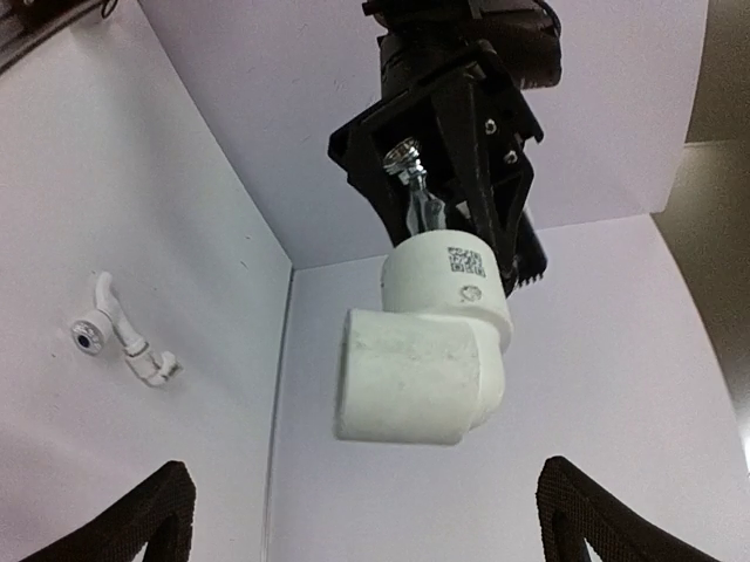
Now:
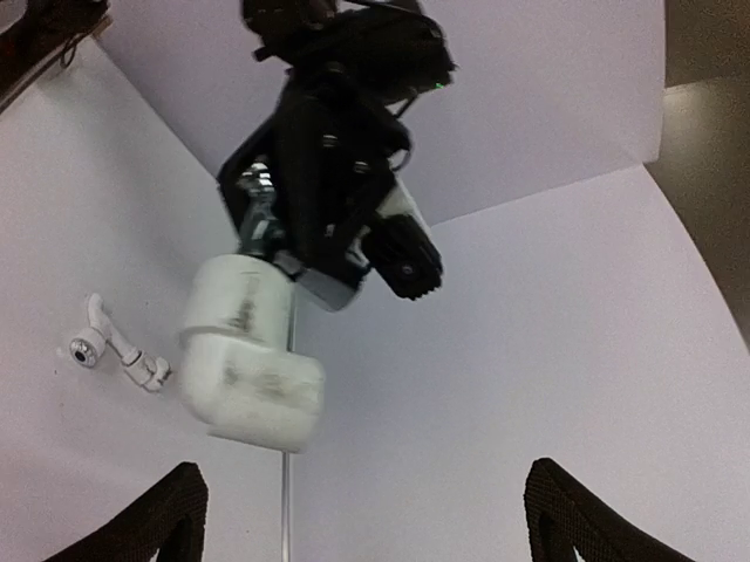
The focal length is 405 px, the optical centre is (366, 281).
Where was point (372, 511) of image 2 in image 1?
[356, 524]
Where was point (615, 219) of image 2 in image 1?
[619, 263]
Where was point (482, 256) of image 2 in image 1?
hidden
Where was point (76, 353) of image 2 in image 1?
[80, 336]
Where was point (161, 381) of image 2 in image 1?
[165, 376]
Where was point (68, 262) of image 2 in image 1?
[80, 232]
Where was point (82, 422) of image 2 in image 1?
[78, 414]
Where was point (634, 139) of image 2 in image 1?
[646, 190]
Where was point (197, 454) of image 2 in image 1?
[188, 453]
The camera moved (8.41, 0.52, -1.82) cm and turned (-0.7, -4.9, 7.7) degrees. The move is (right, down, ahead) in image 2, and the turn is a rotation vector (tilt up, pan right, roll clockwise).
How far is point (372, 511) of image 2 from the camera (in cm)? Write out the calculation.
In image 1: (356, 524)
Lens distortion: too large to triangulate
Estimated depth ≈ 65.1 cm
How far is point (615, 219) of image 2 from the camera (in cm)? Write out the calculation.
In image 1: (619, 263)
Lens distortion: too large to triangulate
Estimated depth ≈ 76.2 cm
